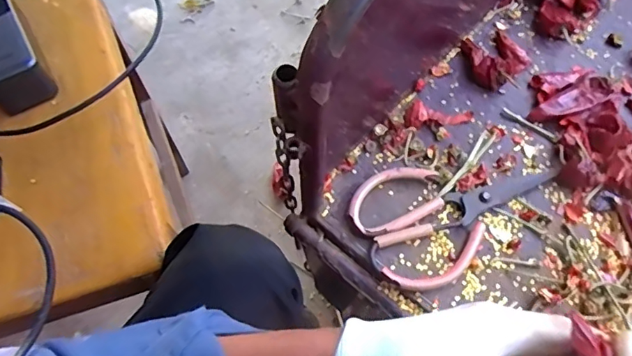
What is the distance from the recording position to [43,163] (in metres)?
0.47

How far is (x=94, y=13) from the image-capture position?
1.771ft

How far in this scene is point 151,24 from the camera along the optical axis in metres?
1.13

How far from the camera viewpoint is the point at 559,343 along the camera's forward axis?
0.913ft

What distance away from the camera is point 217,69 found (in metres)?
1.05

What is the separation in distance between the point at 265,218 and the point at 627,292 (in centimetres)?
60.6

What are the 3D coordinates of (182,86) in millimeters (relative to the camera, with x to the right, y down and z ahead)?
(-275, -187, 1031)

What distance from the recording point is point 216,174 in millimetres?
943

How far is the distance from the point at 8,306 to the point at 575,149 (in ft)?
1.65

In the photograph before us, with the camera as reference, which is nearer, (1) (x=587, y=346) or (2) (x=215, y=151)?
(1) (x=587, y=346)

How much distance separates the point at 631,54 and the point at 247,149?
2.056ft

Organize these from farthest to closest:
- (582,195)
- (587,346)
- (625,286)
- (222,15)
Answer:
(222,15) > (582,195) > (625,286) > (587,346)

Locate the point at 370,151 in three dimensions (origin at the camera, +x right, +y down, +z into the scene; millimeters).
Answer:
(52, -25, 475)

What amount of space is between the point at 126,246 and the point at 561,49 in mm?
476

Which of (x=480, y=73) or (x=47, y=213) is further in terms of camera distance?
(x=480, y=73)

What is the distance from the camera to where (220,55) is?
3.478 feet

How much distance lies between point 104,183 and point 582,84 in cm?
46.9

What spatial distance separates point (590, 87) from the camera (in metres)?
0.49

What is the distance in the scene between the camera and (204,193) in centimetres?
93.2

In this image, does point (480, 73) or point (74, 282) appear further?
point (480, 73)

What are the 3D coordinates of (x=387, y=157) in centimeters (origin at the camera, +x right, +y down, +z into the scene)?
(6.7, -1.9, 47.0)

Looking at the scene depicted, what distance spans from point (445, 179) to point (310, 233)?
13.1cm

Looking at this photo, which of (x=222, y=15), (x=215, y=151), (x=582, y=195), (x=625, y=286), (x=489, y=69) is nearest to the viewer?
(x=625, y=286)
